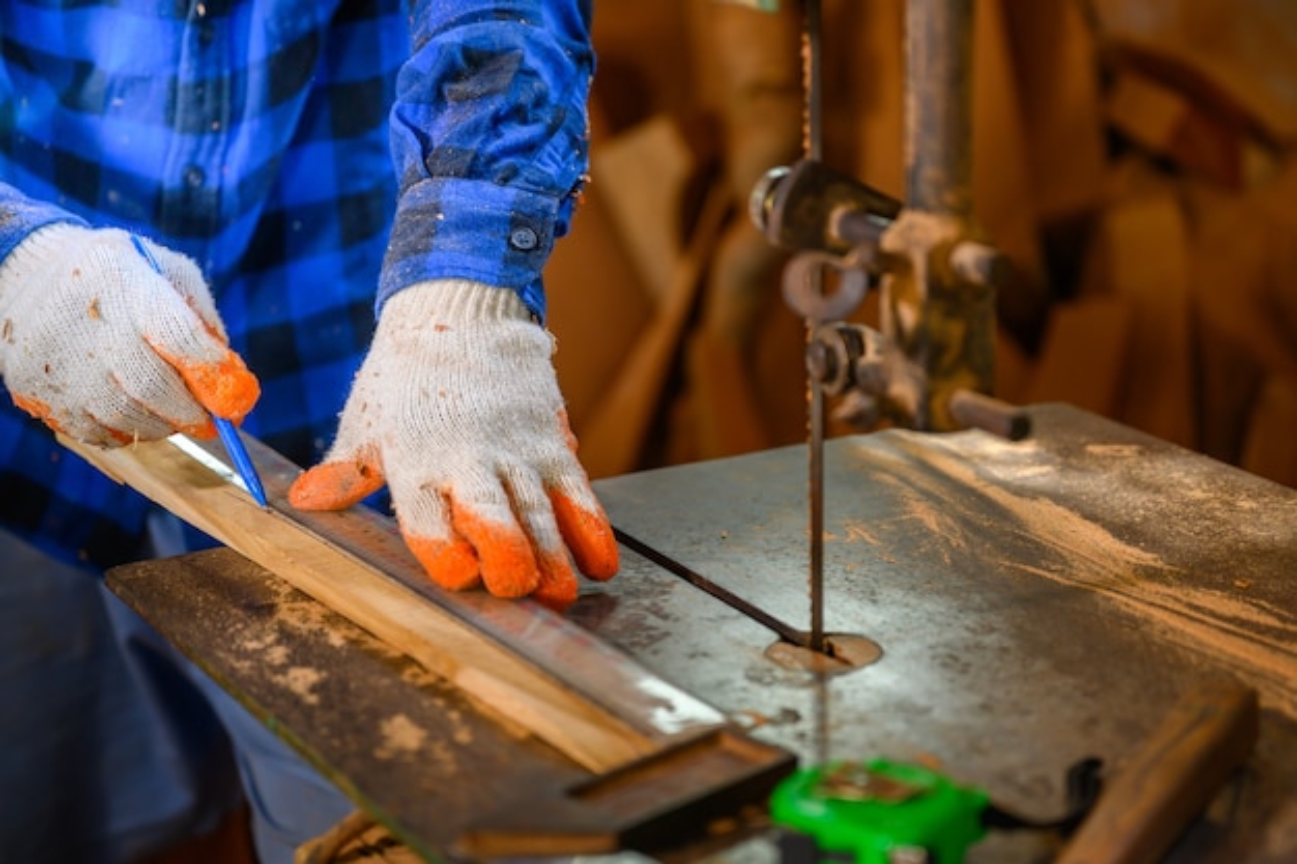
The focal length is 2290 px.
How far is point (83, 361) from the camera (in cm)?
124.9
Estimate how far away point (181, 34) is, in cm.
139.5
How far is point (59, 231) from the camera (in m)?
1.281
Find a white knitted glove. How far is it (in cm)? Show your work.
Pixel: (467, 446)
Edges: (388, 301), (558, 608)
Size in pixels = √((558 - 388)² + (608 - 301)²) = 351 px
True size ≈ 18.5 cm
Distance from the camera = focal length × true size / size in pixels = 2290 × 18.5 / 351 = 120.7 cm
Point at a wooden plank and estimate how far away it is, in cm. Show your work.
Pixel: (378, 606)
Edges: (63, 440), (643, 755)
Size in pixels = √((643 - 63)² + (755 - 440)²) = 660 px
True size ≈ 32.3 cm
Distance from the camera = focal length × true size / size in pixels = 2290 × 32.3 / 660 = 112.1 cm
